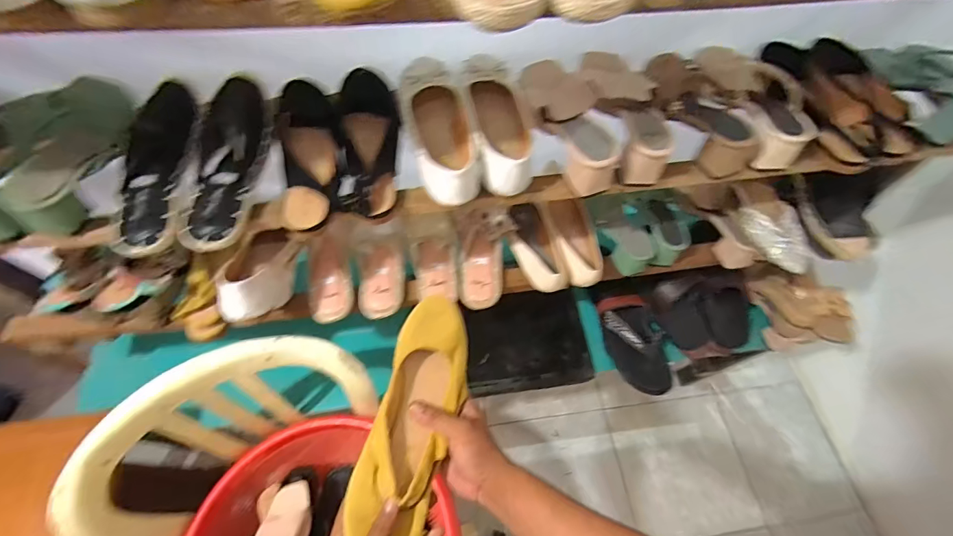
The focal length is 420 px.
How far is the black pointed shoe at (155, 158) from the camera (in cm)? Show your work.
Edges: (171, 79), (135, 258)
Real size parallel to the image plane ≈ 21.6 cm
Size in the image = sqrt((171 - 135)^2 + (258 - 79)^2) = 183 px
Depth = focal length * real size / size in the image = 420 * 21.6 / 183 = 49.6 cm
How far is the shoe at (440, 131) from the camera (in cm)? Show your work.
Edges: (422, 57), (460, 205)
Real size parallel to the image plane ≈ 20.2 cm
Size in the image = sqrt((460 - 422)^2 + (205 - 57)^2) = 153 px
Depth = focal length * real size / size in the image = 420 * 20.2 / 153 = 55.5 cm
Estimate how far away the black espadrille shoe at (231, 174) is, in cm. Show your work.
Edges: (245, 76), (211, 252)
Real size parallel to the image plane ≈ 21.6 cm
Size in the image = sqrt((245 - 211)^2 + (252 - 76)^2) = 179 px
Depth = focal length * real size / size in the image = 420 * 21.6 / 179 = 50.7 cm
